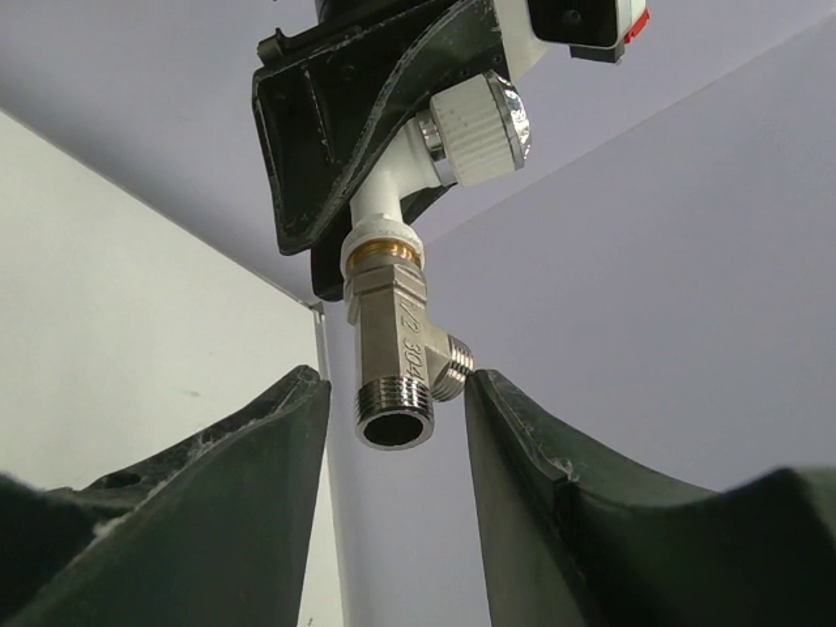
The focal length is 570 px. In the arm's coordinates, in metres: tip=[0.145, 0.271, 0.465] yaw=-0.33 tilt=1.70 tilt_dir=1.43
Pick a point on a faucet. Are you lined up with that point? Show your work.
Faucet: pixel (391, 196)
Where the gripper would land, going straight down: (395, 380)
Offset right in the image ≈ -0.014 m
Offset up in the image ≈ 0.080 m
Image right, in the arm's axes = (cos(yaw), sin(yaw)) = (cos(-0.33), sin(-0.33)) = (0.946, -0.324)
Image up, in the arm's axes = (-sin(yaw), cos(yaw)) = (0.324, 0.946)
Move = offset right × image right + offset up × image up = -0.014 × (0.946, -0.324) + 0.080 × (0.324, 0.946) = (0.013, 0.080) m
Target = tip + move = (0.145, 0.271) + (0.013, 0.080) = (0.158, 0.351) m
Length of the move = √(0.013² + 0.080²) = 0.081 m
Lined up (within 0.02 m)? 0.081 ≥ 0.02, so no
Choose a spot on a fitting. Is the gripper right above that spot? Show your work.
Fitting: pixel (397, 359)
Where the gripper would land, going straight down: (395, 380)
Offset right in the image ≈ -0.005 m
Offset up in the image ≈ 0.002 m
Image right, in the arm's axes = (cos(yaw), sin(yaw)) = (cos(-0.33), sin(-0.33)) = (0.946, -0.324)
Image up, in the arm's axes = (-sin(yaw), cos(yaw)) = (0.324, 0.946)
Move = offset right × image right + offset up × image up = -0.005 × (0.946, -0.324) + 0.002 × (0.324, 0.946) = (-0.004, 0.004) m
Target = tip + move = (0.145, 0.271) + (-0.004, 0.004) = (0.141, 0.275) m
Length of the move = √((-0.004)² + 0.004²) = 0.006 m
Lined up (within 0.02 m)? 0.006 < 0.02, so yes
